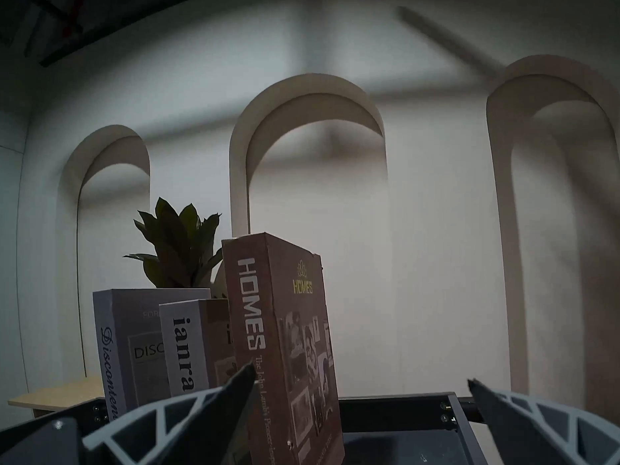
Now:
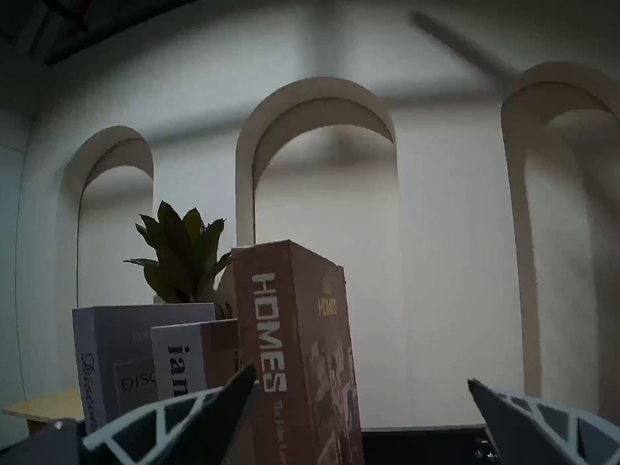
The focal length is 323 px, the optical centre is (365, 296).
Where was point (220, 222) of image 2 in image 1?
[216, 217]
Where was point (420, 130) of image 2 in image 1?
[408, 123]
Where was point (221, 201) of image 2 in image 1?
[216, 196]
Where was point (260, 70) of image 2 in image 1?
[251, 68]
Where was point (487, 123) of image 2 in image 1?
[473, 116]
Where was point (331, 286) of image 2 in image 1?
[306, 270]
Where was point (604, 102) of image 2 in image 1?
[590, 94]
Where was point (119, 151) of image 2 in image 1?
[115, 149]
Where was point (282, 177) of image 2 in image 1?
[275, 172]
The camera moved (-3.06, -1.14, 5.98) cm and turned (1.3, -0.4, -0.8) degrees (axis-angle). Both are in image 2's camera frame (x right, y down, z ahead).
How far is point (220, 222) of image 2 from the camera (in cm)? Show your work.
Same point in image 1: (216, 217)
Lens distortion: small
Without the rotation = (216, 217) rotated by (-1.3, 0.4, 0.8) degrees = (221, 223)
Disparity in x = 221 - 220 = 1 px, too small to triangulate
Estimated depth ~ 135.3 cm
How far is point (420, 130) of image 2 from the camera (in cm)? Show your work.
Same point in image 1: (408, 123)
Lens distortion: small
Without the rotation = (408, 123) rotated by (-1.3, 0.4, 0.8) degrees = (412, 133)
Disparity in x = 412 - 420 = -8 px, too small to triangulate
Estimated depth ~ 145.3 cm
